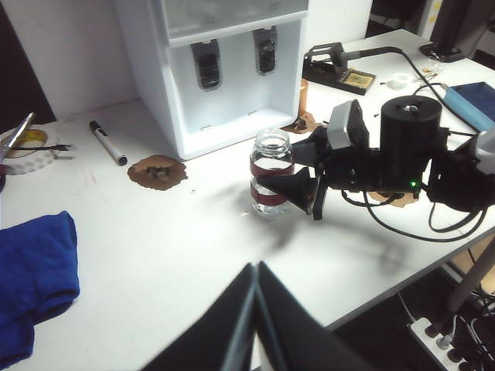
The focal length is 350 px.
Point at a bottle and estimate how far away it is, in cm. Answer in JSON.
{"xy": [272, 158], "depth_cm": 46.6}
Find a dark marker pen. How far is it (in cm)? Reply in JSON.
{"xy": [119, 158], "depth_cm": 63.1}
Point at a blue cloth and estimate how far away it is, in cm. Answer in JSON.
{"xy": [39, 255], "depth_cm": 48.2}
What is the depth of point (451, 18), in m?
0.843
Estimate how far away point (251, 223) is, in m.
0.534
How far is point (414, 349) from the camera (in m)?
1.118
